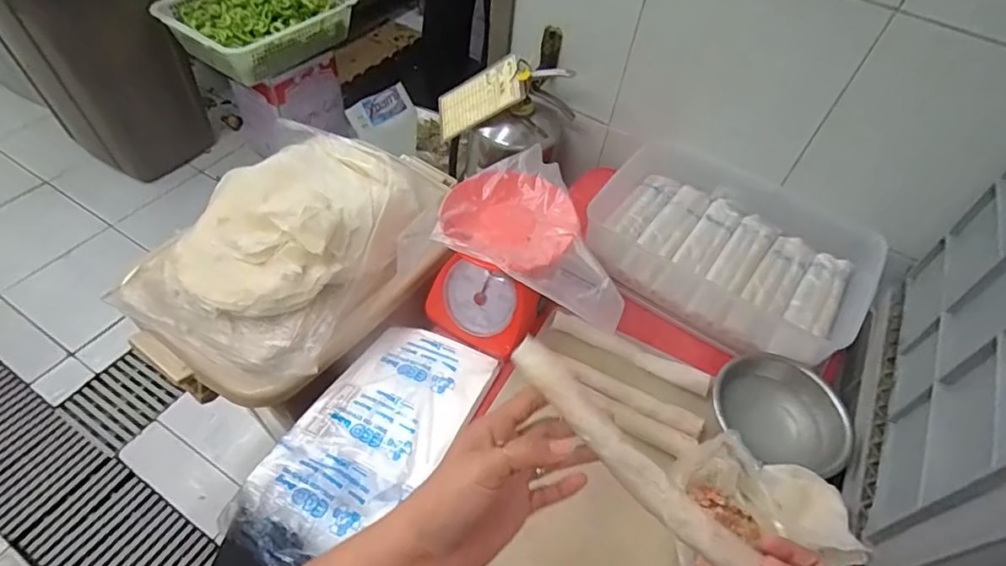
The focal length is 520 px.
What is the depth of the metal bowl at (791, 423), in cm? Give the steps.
Endpoints: (715, 415), (849, 415)
Physical size ≈ 16.2 cm
Size in the image = 849 - 715 = 134 px
Depth = focal length · physical size / size in the image = 520 · 16.2 / 134 = 62.9 cm
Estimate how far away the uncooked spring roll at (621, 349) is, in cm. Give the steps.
Endpoints: (553, 320), (709, 387)
Physical size ≈ 22.7 cm
Size in the image = √((709 - 553)² + (387 - 320)²) = 170 px
Depth = focal length · physical size / size in the image = 520 · 22.7 / 170 = 69.4 cm
